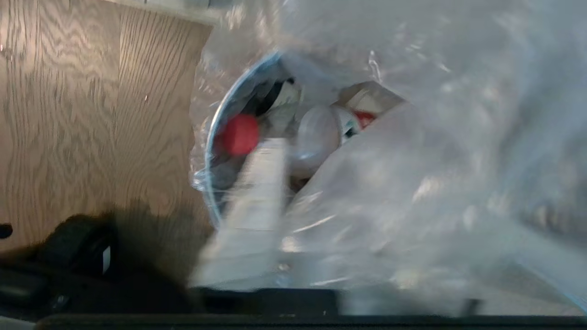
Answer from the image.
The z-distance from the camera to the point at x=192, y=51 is 48 centimeters.
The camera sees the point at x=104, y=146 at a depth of 54 centimeters.
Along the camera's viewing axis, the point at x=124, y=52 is 49 centimeters out.
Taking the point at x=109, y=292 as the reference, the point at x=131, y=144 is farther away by 12 centimeters.
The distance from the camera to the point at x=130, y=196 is 57 centimeters.
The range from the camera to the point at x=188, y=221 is 58 centimeters.
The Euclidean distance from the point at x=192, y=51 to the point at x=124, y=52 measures 11 centimeters.
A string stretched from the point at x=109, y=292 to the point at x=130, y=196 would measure 20 centimeters.
